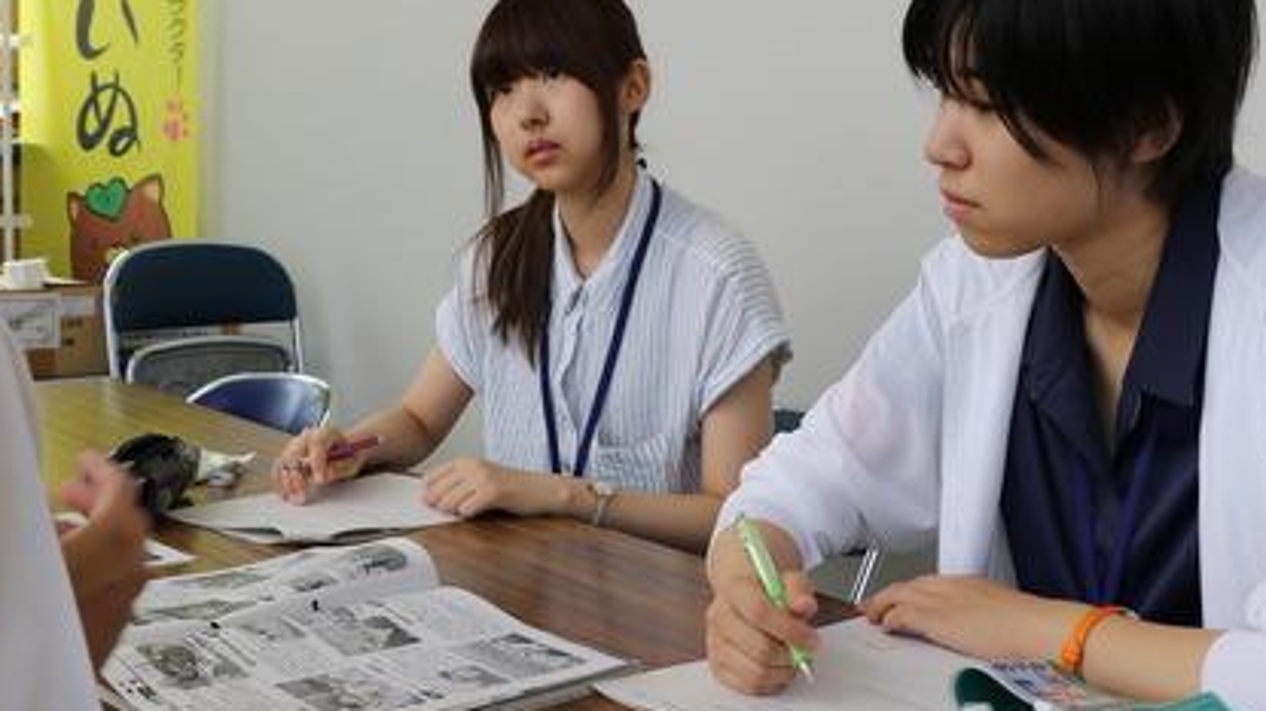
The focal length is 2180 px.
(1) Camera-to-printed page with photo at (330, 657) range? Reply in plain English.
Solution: Its depth is about 1.48 m.
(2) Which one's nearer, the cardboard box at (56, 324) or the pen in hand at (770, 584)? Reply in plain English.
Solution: Looks like the pen in hand.
